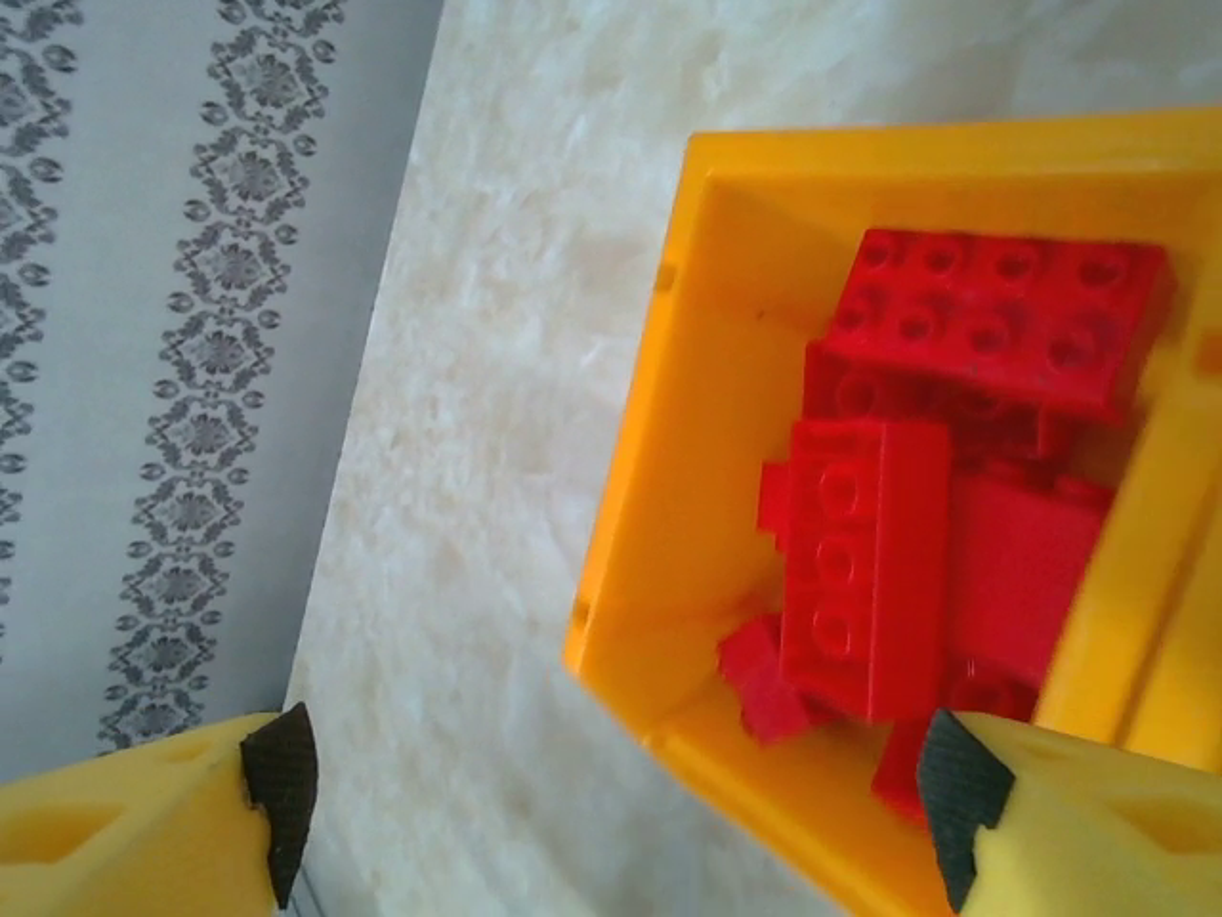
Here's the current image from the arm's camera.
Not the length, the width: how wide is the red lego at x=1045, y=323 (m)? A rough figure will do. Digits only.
0.03

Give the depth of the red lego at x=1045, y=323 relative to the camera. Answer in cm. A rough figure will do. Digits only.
15

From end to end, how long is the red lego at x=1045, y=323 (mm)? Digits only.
64

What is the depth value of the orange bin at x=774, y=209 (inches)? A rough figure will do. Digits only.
7

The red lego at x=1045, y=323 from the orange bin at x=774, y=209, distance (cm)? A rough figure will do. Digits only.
7

